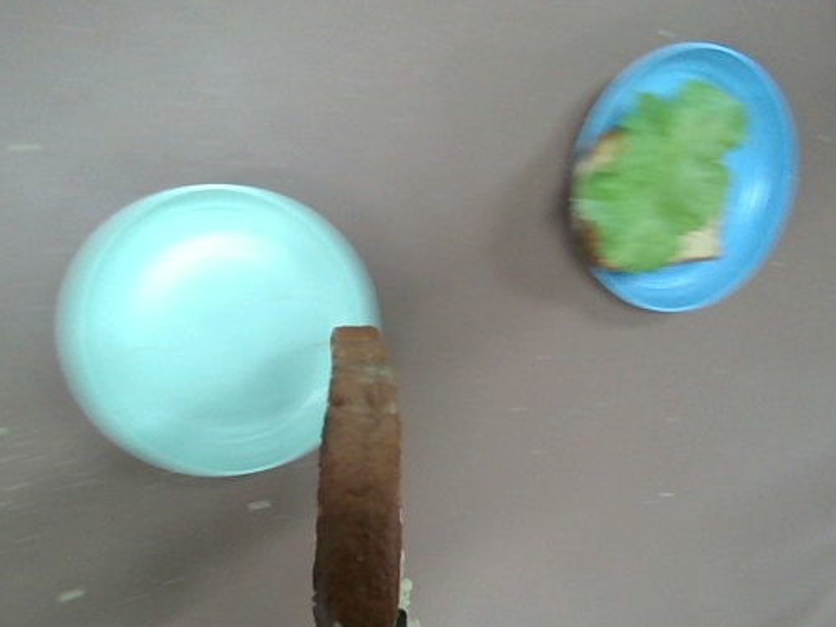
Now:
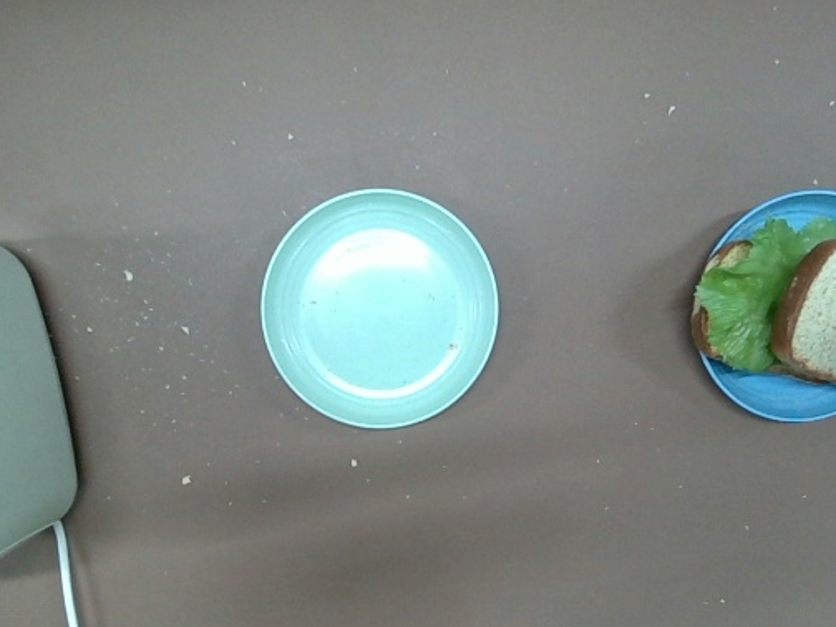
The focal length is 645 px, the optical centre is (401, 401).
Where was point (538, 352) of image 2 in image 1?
[422, 317]
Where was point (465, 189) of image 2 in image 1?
[281, 152]
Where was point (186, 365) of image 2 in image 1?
[12, 472]
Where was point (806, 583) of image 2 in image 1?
[731, 449]
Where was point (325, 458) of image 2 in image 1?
[225, 512]
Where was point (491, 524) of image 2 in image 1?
[427, 510]
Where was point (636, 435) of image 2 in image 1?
[546, 369]
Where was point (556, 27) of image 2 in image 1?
out of view
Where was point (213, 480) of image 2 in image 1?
[102, 583]
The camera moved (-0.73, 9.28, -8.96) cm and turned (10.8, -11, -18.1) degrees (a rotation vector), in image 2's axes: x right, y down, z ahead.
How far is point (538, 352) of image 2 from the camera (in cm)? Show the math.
In image 1: (422, 317)
Lens distortion: small
With the camera's turn undone = (422, 317) rotated by (-10.8, 11, 18.1) degrees = (553, 468)
Shift in y = 468 − 352 = 116 px
Pixels from centre = 468 − 401 = 67 px
Depth = (focal length × move down − pixels from centre × move ahead) ÷ shift = (645 × 9.28 − 67 × (-8.96)) ÷ 116 = (5985.6 − (-600.32)) ÷ 116 = 6585.92 ÷ 116 = 56.8 cm
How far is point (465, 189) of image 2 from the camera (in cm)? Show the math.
In image 1: (281, 152)
Lens distortion: small
With the camera's turn undone = (281, 152) rotated by (-10.8, 11, 18.1) degrees = (467, 279)
Shift in y = 279 − 189 = 90 px
Pixels from centre = 279 − 401 = -122 px
Depth = (focal length × move down − pixels from centre × move ahead) ÷ shift = (645 × 9.28 − (-122) × (-8.96)) ÷ 90 = (5985.6 − 1093.12) ÷ 90 = 4892.48 ÷ 90 = 54.4 cm
